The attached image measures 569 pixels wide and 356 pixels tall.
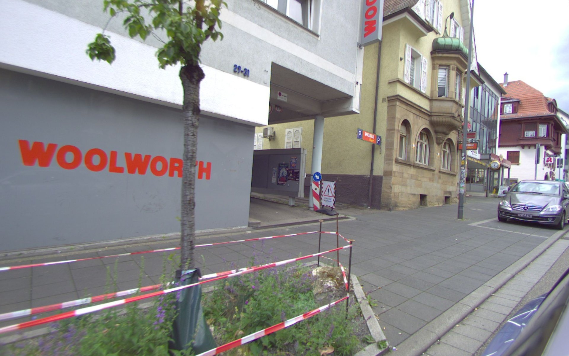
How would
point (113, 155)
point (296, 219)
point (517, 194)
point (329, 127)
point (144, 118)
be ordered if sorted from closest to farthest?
point (113, 155)
point (144, 118)
point (296, 219)
point (517, 194)
point (329, 127)

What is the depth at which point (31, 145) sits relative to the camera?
185 inches

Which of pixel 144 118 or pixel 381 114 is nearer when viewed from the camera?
pixel 144 118

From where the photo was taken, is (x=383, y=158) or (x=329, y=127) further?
(x=329, y=127)

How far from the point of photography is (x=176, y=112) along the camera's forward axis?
20.2ft

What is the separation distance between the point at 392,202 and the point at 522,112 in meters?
36.3

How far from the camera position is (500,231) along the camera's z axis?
8.38 m

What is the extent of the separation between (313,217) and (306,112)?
4029mm

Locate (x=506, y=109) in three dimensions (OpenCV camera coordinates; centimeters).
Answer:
(2926, -806, 3804)

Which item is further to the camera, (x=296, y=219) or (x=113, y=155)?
(x=296, y=219)

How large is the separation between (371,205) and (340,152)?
9.47 feet

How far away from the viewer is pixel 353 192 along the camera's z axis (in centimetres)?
1330

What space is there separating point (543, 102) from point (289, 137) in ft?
122

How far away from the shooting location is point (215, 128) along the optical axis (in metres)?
6.75

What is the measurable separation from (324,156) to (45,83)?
11738 millimetres

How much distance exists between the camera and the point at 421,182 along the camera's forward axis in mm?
13668

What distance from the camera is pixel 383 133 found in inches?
492

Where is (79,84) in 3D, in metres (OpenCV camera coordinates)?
(-3.45, -1.49, 5.05)

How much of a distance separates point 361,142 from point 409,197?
3.08 metres

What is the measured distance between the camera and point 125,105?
553 cm

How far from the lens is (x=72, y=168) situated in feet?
16.6

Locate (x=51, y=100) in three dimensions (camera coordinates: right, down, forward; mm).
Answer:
(-3768, -1176, 4825)

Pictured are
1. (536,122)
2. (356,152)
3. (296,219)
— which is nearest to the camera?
(296,219)
